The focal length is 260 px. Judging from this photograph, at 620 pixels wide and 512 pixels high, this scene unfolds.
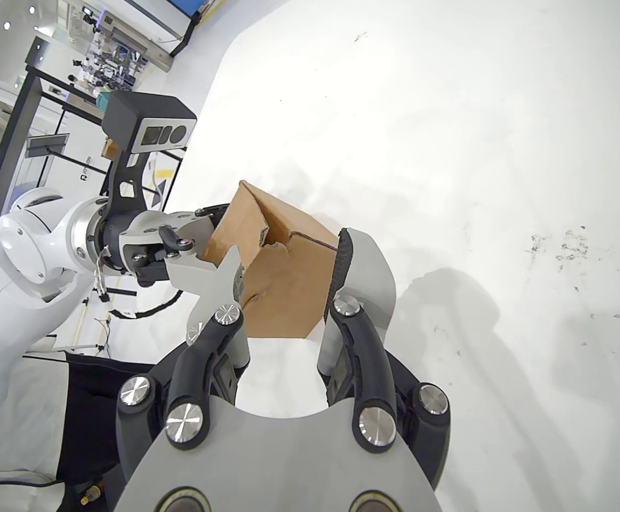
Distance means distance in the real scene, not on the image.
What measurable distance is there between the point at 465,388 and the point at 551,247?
0.280 ft

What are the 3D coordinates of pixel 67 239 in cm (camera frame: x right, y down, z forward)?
(-21.0, -1.3, 20.6)

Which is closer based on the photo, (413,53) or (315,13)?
(413,53)

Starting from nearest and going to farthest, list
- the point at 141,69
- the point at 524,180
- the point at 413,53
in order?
the point at 524,180
the point at 413,53
the point at 141,69

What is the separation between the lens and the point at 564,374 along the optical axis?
0.119 meters

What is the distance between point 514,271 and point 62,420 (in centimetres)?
86.6

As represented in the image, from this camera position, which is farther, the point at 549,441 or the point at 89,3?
the point at 89,3

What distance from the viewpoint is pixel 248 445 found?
0.181ft

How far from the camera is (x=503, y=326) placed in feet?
0.454

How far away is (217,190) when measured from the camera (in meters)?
0.384

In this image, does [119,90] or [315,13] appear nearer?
[119,90]

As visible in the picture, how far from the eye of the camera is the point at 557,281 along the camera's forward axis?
0.128 meters

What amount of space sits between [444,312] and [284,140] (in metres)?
0.248

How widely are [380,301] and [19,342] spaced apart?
393 mm

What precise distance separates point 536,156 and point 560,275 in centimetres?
6.7

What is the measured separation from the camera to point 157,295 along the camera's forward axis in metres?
0.446

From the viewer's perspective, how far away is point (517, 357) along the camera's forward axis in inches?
5.18

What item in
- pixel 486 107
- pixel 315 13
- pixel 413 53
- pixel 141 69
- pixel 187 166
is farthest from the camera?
pixel 141 69

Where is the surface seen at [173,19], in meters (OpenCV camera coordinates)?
(-1.797, -3.111, 3.114)

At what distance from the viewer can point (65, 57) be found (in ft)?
10.768

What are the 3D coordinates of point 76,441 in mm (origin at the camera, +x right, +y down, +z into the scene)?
(-540, 432, 545)

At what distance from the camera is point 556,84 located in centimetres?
14.3

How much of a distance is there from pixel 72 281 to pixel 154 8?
14.748 feet
